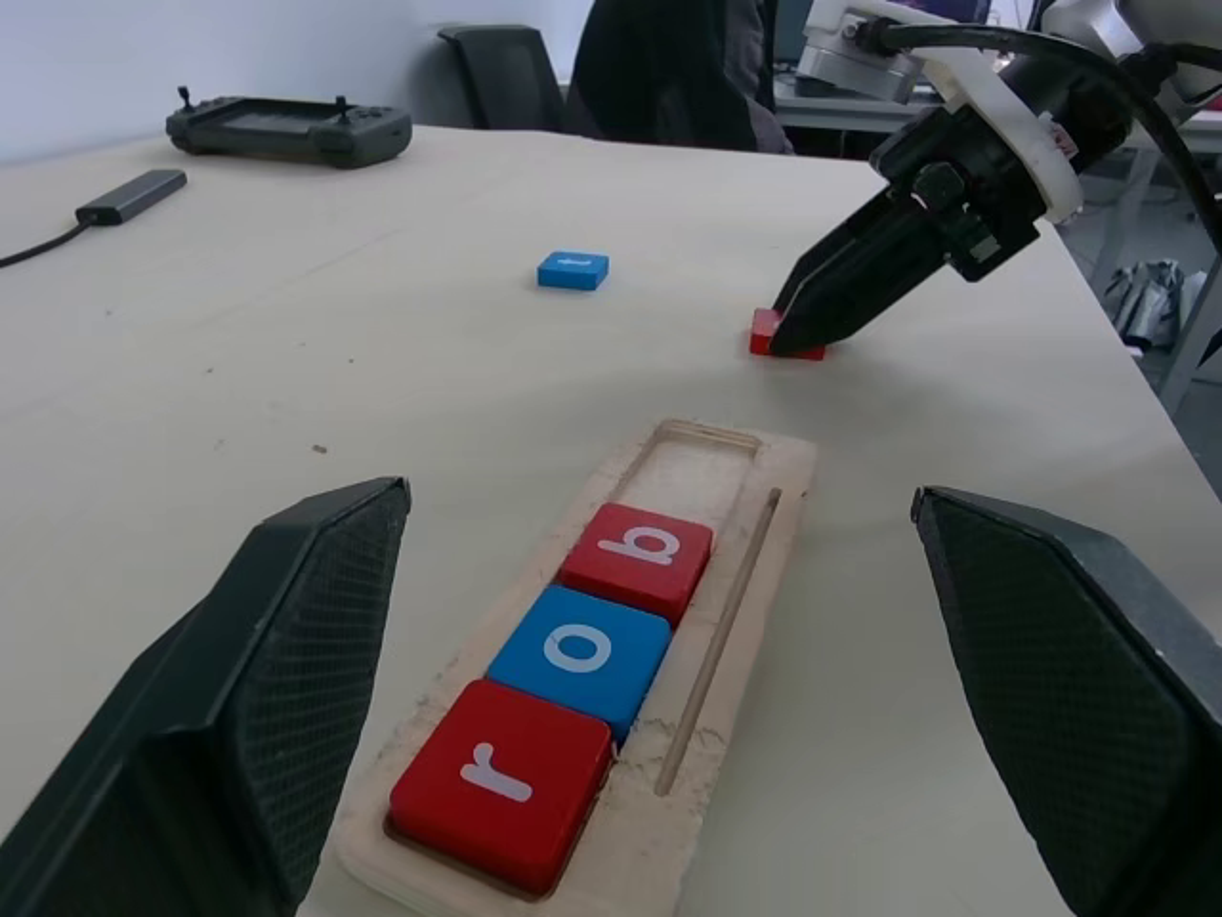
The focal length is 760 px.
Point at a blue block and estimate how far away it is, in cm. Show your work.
Pixel: (587, 654)
Edges: (522, 621), (650, 685)
Apparent size = sqrt((650 - 522)^2 + (685 - 621)^2) = 143 px
Physical size ≈ 3.0 cm
Distance from the camera = focal length * physical size / apparent size = 760 * 3.0 / 143 = 15.9 cm
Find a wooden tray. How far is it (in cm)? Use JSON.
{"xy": [642, 830], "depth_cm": 12.1}
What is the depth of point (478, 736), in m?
0.128
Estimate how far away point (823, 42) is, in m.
0.253
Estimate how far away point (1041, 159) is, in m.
0.236
